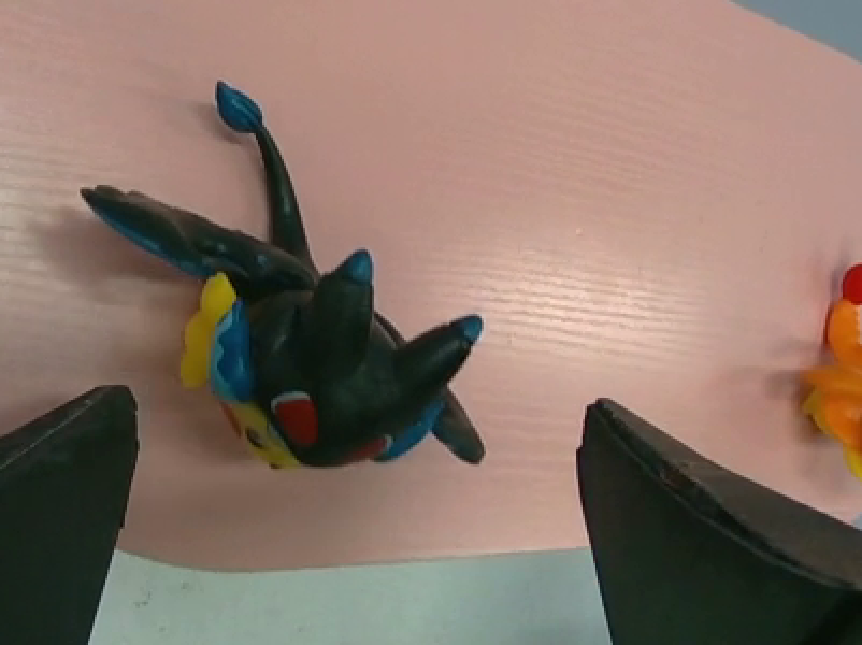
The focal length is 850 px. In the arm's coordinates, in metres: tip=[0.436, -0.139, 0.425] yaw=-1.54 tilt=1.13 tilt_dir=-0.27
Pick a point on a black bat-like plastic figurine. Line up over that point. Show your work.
Black bat-like plastic figurine: pixel (317, 381)
Where the gripper would land: (354, 412)
Gap right in the image ≈ -0.012 m
Gap up in the image ≈ 0.004 m
Image right, in the arm's axes = (cos(yaw), sin(yaw)) = (cos(-1.54), sin(-1.54)) = (0.031, -1.000)
Image up, in the arm's axes = (-sin(yaw), cos(yaw)) = (1.000, 0.031)
Move = gap right × image right + gap up × image up = -0.012 × (0.031, -1.000) + 0.004 × (1.000, 0.031) = (0.004, 0.012) m
Goal = tip + move = (0.436, -0.139) + (0.004, 0.012) = (0.440, -0.127) m
Length of the move = √(0.004² + 0.012²) = 0.013 m
Lined up to begin with (within 0.02 m)? 0.013 < 0.02, so yes
